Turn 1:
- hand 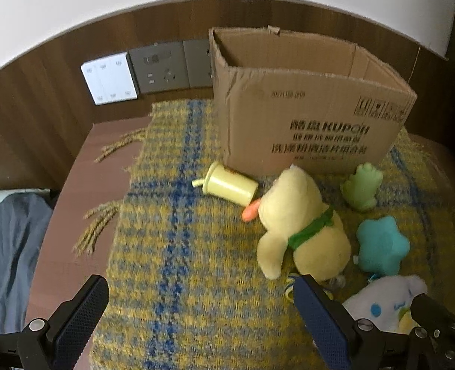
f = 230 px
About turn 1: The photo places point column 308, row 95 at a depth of 18.6 centimetres.
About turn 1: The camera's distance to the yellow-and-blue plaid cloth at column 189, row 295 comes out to 19.7 centimetres.
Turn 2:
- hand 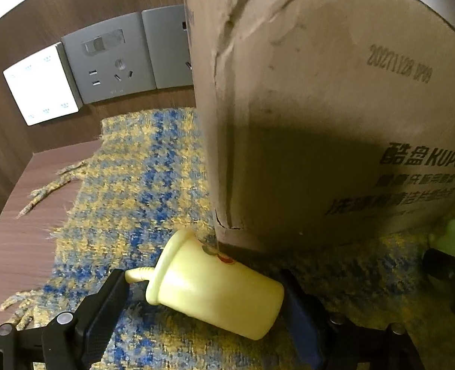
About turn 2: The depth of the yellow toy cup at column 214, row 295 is 7.9 centimetres.
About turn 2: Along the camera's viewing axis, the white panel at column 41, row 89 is 16.5 centimetres out.
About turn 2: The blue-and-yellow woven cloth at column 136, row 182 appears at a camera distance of 17.4 centimetres.
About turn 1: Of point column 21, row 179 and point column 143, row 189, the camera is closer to point column 143, row 189.
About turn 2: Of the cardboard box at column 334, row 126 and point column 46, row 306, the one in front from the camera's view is the cardboard box at column 334, row 126.
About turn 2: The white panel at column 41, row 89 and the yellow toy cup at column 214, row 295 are 24.9 centimetres apart.
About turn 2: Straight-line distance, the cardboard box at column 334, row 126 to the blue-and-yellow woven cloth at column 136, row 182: 15.3 centimetres.
